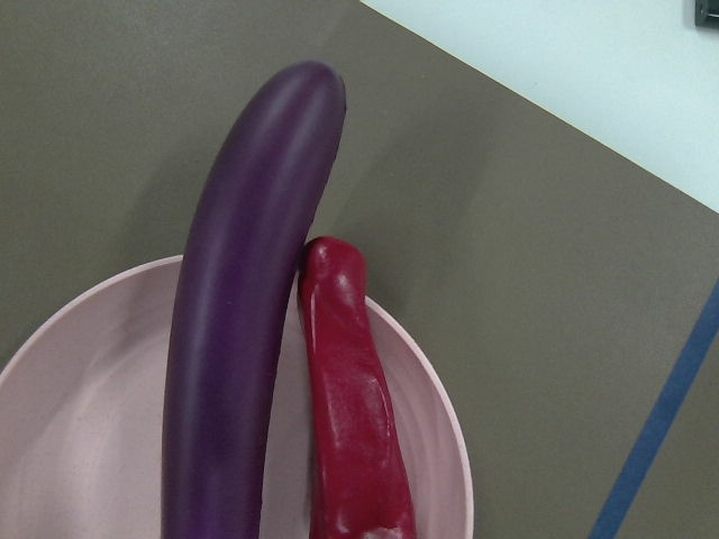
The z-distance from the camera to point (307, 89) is 18 centimetres.
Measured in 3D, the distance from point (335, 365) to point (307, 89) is 10 centimetres.
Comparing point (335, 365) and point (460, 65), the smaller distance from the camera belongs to point (335, 365).
